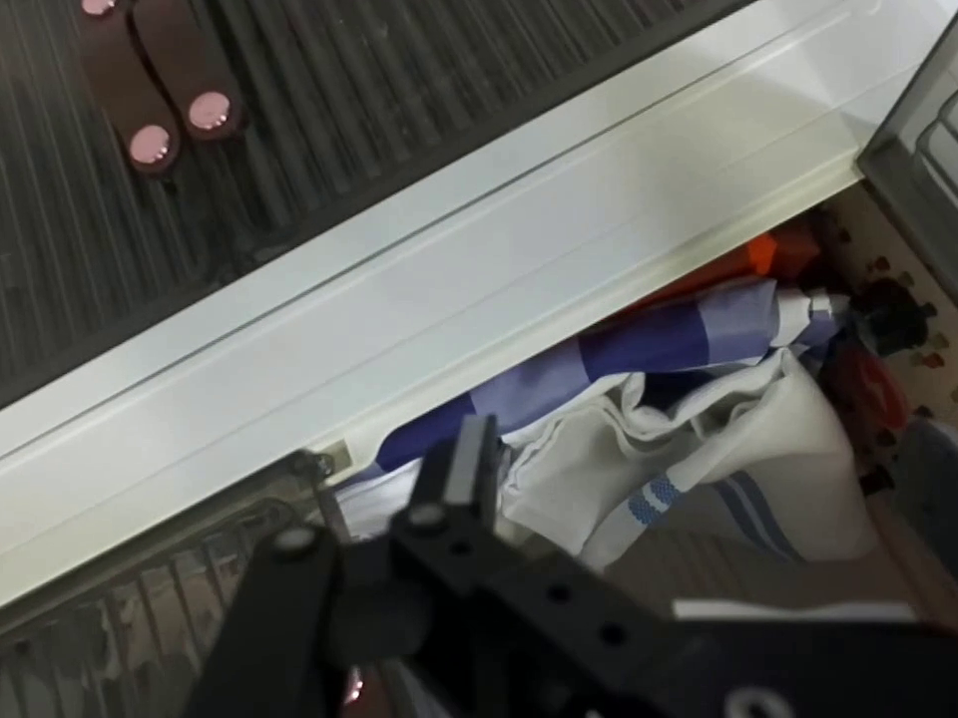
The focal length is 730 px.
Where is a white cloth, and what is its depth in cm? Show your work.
Position in the image: (617, 460)
Edge pixels: (512, 466), (851, 453)
Size in the image = √((851 − 512)² + (466 − 453)²) = 339 px
Real size ≈ 14.5 cm
Depth = focal length × real size ÷ size in the image = 730 × 14.5 ÷ 339 = 31.2 cm
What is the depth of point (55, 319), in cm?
24.6
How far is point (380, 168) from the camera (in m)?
0.241
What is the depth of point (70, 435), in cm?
22.9
